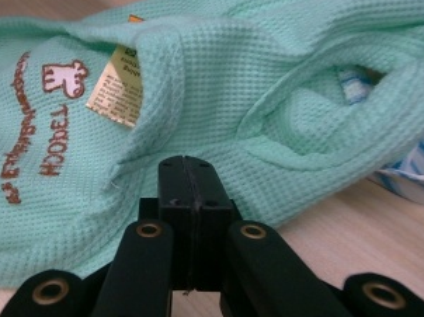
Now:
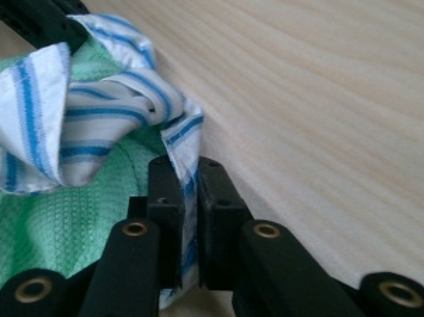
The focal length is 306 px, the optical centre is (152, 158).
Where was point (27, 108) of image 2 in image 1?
out of view
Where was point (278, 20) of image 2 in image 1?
out of view
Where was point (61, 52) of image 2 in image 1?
out of view
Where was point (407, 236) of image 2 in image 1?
out of view
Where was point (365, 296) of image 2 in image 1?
on the gripper
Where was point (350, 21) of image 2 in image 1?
out of view
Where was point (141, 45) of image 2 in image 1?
out of view
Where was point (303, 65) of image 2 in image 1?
out of view
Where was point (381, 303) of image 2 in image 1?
on the gripper
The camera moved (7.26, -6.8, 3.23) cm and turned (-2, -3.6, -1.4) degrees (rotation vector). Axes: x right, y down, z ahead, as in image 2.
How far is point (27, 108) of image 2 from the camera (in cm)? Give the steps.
Match in image 1: out of view, so can't triangulate
Depth ~ 7.3 cm
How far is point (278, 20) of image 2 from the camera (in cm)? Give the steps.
Match in image 1: out of view, so can't triangulate
Depth ~ 15.3 cm
